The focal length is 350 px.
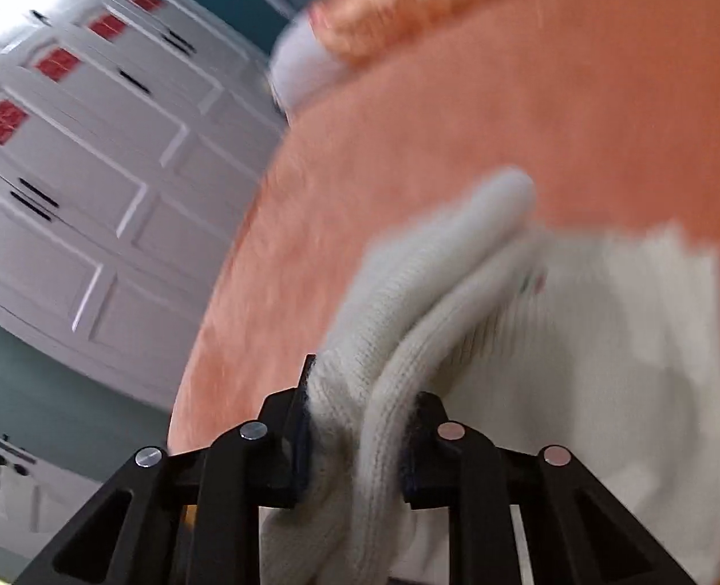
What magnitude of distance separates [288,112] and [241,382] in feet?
3.29

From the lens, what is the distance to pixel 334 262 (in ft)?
1.61

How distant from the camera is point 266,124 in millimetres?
1786

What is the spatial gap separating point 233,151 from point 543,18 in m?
1.54

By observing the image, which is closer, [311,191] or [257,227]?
[311,191]

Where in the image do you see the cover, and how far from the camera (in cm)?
(582, 100), 29.3 cm

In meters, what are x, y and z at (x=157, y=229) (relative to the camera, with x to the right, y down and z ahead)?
(-0.825, -0.248, 1.247)

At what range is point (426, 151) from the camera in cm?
46.2

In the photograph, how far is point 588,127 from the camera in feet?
0.90

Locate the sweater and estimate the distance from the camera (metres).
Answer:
[610,358], 0.171 metres

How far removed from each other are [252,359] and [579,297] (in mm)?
450

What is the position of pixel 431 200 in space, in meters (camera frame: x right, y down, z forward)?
(0.086, -0.110, 0.405)

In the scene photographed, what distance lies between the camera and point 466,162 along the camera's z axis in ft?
1.28

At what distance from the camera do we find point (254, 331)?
21.73 inches

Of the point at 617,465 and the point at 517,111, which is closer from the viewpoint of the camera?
the point at 617,465

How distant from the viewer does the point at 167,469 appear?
2.45 inches

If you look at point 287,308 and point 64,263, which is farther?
point 64,263

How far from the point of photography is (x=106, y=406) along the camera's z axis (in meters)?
1.42

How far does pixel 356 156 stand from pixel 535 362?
513 mm
